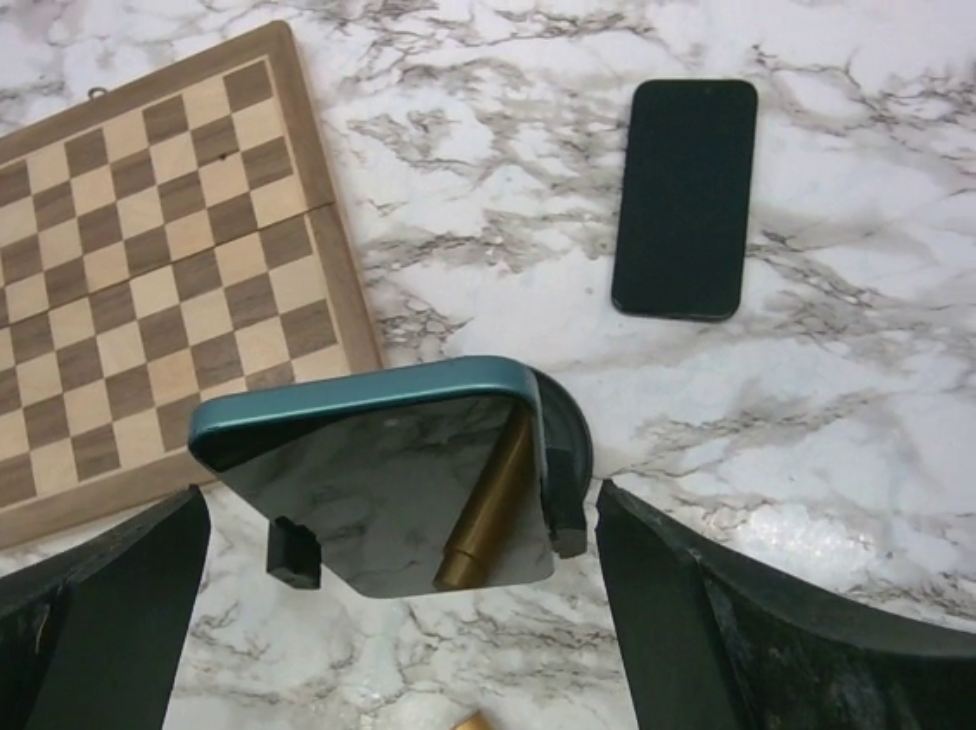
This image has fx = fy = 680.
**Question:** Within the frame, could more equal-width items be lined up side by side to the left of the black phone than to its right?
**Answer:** yes

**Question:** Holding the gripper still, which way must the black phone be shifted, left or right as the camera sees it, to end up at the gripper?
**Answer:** left

